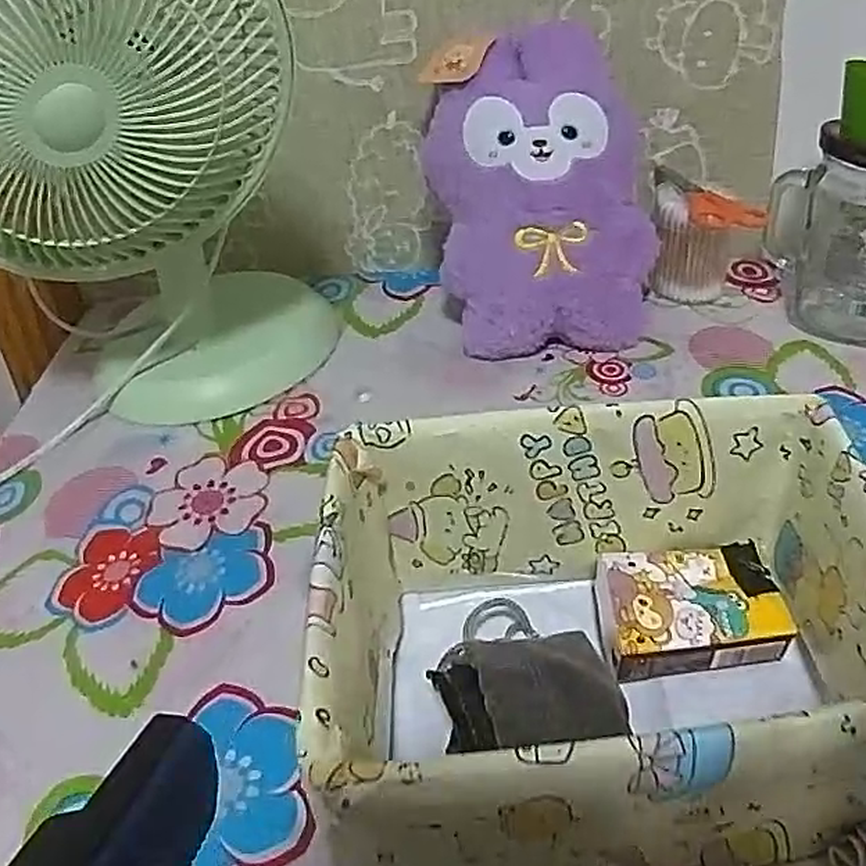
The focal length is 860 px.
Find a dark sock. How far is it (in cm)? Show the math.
Position in the image: (530, 690)
Edge pixels: (442, 699), (618, 683)
Apparent size = sqrt((618 - 442)**2 + (699 - 683)**2) = 177 px
Physical size ~ 6.2 cm
Distance = focal length * physical size / apparent size = 860 * 6.2 / 177 = 30.1 cm
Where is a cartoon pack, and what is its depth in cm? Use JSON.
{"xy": [693, 612], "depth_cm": 33.0}
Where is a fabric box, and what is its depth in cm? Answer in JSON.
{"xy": [615, 807], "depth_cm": 21.9}
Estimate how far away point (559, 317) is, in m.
0.525
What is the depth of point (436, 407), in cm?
50.3
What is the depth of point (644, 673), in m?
0.333
